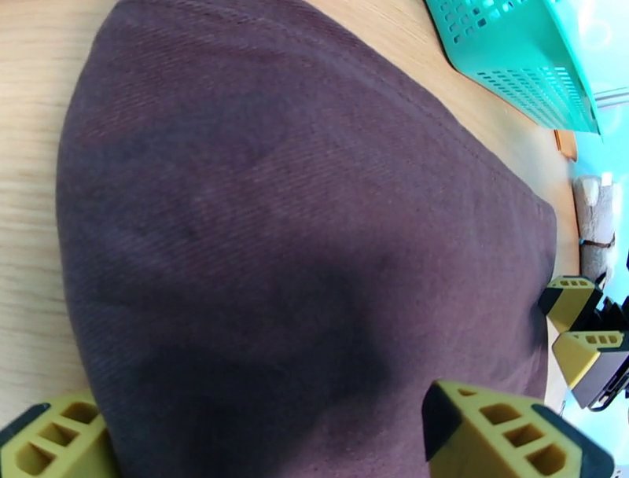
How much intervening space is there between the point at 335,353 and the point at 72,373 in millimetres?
86

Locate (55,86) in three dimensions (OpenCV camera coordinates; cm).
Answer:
(-8.4, -5.4, 7.9)

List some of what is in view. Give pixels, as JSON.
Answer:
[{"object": "trousers", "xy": [299, 236]}]

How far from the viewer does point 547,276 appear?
243 millimetres

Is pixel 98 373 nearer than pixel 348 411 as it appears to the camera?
Yes

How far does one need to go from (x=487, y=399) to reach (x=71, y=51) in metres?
0.170

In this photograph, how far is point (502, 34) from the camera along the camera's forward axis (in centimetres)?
14.2

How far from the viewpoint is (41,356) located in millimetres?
75

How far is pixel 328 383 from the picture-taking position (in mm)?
96

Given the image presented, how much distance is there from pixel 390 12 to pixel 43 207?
0.719 feet

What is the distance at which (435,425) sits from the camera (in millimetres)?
70

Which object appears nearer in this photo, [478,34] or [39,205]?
[39,205]

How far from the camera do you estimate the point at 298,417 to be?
0.298ft

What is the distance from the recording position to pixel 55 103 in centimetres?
8.0

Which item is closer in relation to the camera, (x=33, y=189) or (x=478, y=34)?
(x=33, y=189)

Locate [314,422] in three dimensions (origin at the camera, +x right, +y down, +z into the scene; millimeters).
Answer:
(6, 57, 93)

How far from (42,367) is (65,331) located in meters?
0.017

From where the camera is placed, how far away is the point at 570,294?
0.671 ft
